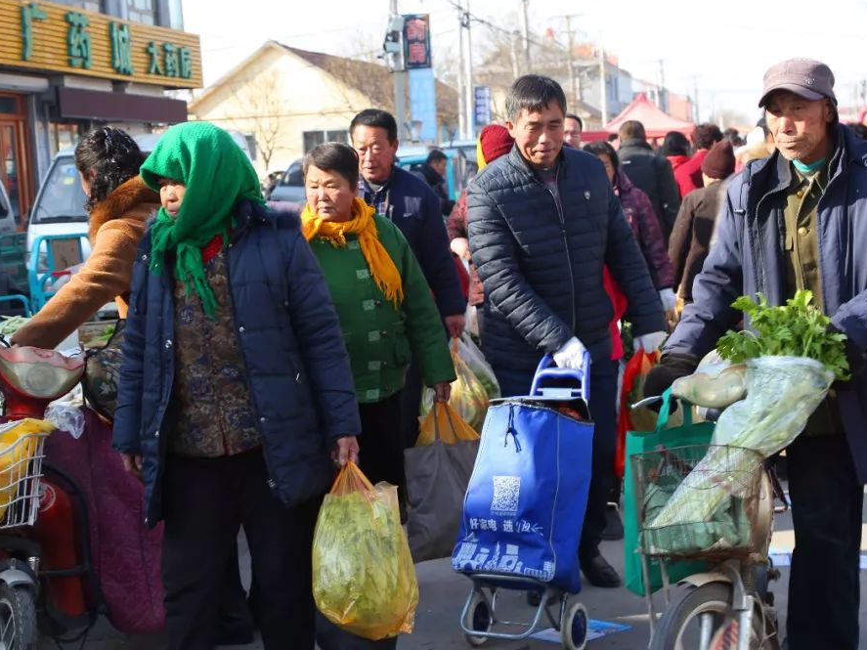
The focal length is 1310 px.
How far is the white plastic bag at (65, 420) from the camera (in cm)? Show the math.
Endpoints: (48, 407), (84, 426)
True size: about 15.8 cm
Apparent size = sqrt((84 - 48)^2 + (426 - 407)^2) = 41 px
Distance = focal length * true size / apparent size = 1310 * 15.8 / 41 = 504.8 cm
